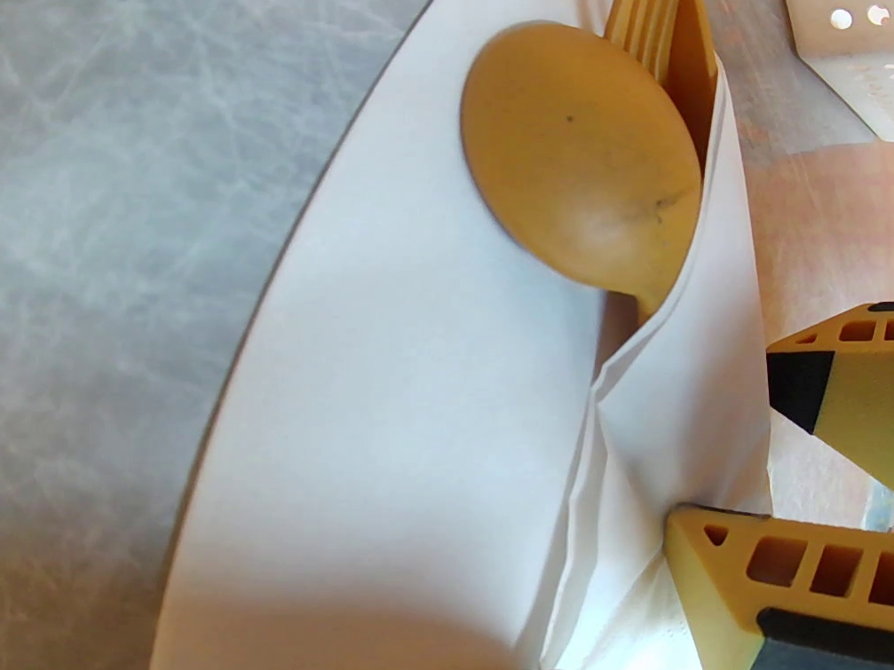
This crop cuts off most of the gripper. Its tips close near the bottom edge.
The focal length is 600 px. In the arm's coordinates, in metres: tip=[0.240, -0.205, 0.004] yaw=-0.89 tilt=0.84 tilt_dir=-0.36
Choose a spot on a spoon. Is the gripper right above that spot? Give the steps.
Spoon: at (581, 157)
Where the gripper would land: (489, 662)
Gap right in the image ≈ 0.002 m
Gap up in the image ≈ 0.077 m
Image right, in the arm's axes = (cos(yaw), sin(yaw)) = (cos(-0.89), sin(-0.89)) = (0.629, -0.777)
Image up, in the arm's axes = (-sin(yaw), cos(yaw)) = (0.777, 0.629)
Move = gap right · image right + gap up · image up = 0.002 · (0.629, -0.777) + 0.077 · (0.777, 0.629) = (0.061, 0.047) m
Goal = tip + move = (0.240, -0.205) + (0.061, 0.047) = (0.301, -0.158) m
Length of the move = √(0.061² + 0.047²) = 0.077 m
Lined up (within 0.02 m)? 0.077 ≥ 0.02, so no
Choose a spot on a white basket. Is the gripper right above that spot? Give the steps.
White basket: at (890, 15)
Where the gripper would land: (489, 662)
Gap right in the image ≈ 0.141 m
Gap up in the image ≈ 0.172 m
Image right, in the arm's axes = (cos(yaw), sin(yaw)) = (cos(-0.89), sin(-0.89)) = (0.629, -0.777)
Image up, in the arm's axes = (-sin(yaw), cos(yaw)) = (0.777, 0.629)
Move = gap right · image right + gap up · image up = 0.141 · (0.629, -0.777) + 0.172 · (0.777, 0.629) = (0.222, -0.001) m
Goal = tip + move = (0.240, -0.205) + (0.222, -0.001) = (0.462, -0.206) m
Length of the move = √(0.222² + (-0.001)²) = 0.222 m
Lined up (within 0.02 m)? 0.222 ≥ 0.02, so no
